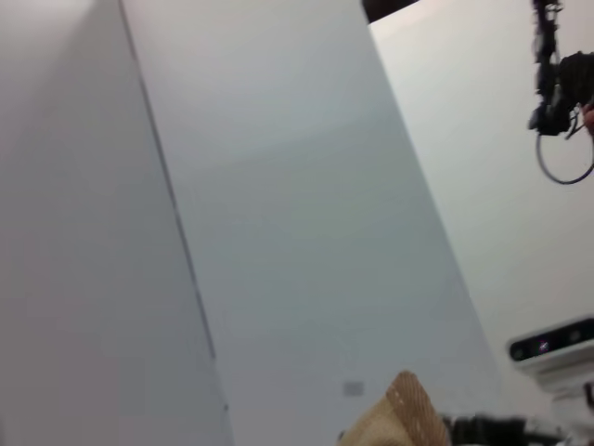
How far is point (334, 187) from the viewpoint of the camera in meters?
0.879

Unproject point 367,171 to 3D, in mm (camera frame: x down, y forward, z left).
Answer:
(-83, 871, -118)

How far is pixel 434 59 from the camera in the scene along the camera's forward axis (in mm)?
2909

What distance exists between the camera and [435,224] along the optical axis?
83.7 centimetres

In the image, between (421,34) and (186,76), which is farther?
(421,34)

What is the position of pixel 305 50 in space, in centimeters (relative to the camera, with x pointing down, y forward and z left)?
(-28.4, 92.1, -2.4)

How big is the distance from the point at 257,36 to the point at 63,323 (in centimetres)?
56.1

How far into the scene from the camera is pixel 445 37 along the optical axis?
9.550ft

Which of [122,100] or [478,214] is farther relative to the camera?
[478,214]

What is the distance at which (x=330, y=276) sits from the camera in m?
0.864

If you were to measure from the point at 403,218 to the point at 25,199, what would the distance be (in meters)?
0.512

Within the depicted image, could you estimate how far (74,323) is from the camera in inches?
25.66

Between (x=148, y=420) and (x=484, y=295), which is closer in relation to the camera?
(x=148, y=420)

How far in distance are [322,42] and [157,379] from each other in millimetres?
573

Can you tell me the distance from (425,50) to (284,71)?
2.234m

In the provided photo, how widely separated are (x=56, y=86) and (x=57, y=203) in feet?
0.602

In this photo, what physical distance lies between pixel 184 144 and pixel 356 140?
29.0 centimetres

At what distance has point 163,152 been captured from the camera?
3.136 ft

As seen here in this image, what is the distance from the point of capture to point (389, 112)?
87.6 centimetres

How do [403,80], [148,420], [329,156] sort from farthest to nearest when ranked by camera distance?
[403,80] > [329,156] > [148,420]

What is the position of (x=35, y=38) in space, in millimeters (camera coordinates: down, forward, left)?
(-254, 775, 346)

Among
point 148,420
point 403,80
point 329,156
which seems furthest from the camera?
point 403,80

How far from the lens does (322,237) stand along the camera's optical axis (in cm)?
87.4
